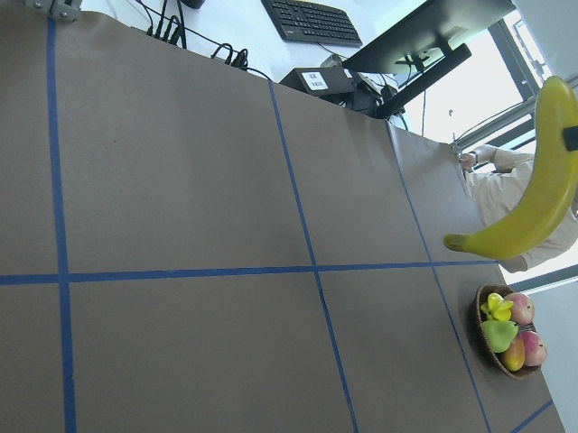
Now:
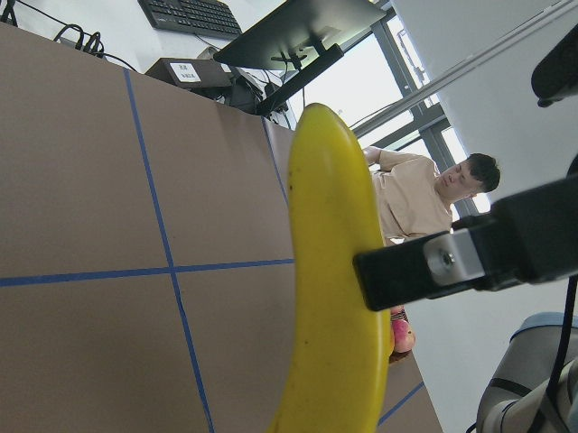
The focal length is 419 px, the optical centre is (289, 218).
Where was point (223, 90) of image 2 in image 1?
[345, 96]
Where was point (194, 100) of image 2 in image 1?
[325, 107]
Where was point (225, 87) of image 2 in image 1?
[347, 93]
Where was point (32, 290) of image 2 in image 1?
[210, 281]
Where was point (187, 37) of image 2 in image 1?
[311, 46]
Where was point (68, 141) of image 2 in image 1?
[229, 148]
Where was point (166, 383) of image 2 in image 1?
[315, 374]
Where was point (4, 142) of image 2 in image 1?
[183, 151]
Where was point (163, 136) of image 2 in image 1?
[302, 142]
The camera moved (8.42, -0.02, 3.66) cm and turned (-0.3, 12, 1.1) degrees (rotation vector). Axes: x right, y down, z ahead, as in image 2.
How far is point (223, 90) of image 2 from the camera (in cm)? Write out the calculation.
In image 1: (345, 96)
Lens distortion: small
Corrected for the turn = (345, 96) rotated by (0.3, -12, -1.1) degrees = (255, 94)
Disparity in x = 255 − 223 = 32 px
Pixels from centre = 255 − 289 = -34 px
Depth = (focal length × move right − pixels from centre × move ahead) ÷ disparity = (419 × 8.42 − (-34) × 3.66) ÷ 32 = (3527.98 − (-124.44)) ÷ 32 = 3652.42 ÷ 32 = 114.1 cm
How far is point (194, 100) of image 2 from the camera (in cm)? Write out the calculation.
In image 1: (325, 107)
Lens distortion: small
Corrected for the turn = (325, 107) rotated by (0.3, -12, -1.1) degrees = (235, 104)
Disparity in x = 235 − 194 = 41 px
Pixels from centre = 235 − 289 = -54 px
Depth = (focal length × move right − pixels from centre × move ahead) ÷ disparity = (419 × 8.42 − (-54) × 3.66) ÷ 41 = (3527.98 − (-197.64)) ÷ 41 = 3725.62 ÷ 41 = 90.9 cm
